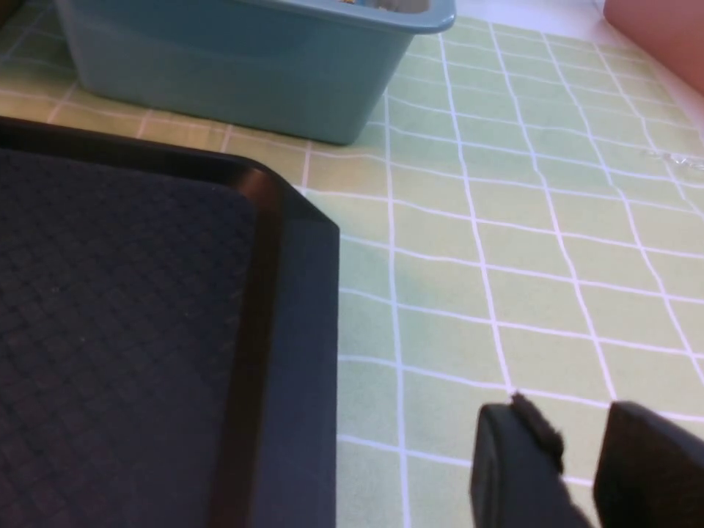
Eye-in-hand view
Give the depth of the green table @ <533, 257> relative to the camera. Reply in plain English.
34.9 cm or so.

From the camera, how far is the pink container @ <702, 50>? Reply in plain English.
Around 54.8 cm.

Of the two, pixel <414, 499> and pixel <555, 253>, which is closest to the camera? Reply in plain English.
Going with pixel <414, 499>.

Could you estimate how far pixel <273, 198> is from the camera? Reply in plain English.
It's 31.7 cm away.

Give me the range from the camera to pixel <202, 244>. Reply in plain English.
Maybe 29.2 cm.

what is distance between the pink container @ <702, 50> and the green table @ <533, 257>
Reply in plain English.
31.6 cm or so.

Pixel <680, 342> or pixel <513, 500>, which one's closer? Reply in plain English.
It looks like pixel <513, 500> is nearer.

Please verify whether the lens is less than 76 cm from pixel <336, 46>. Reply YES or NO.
YES

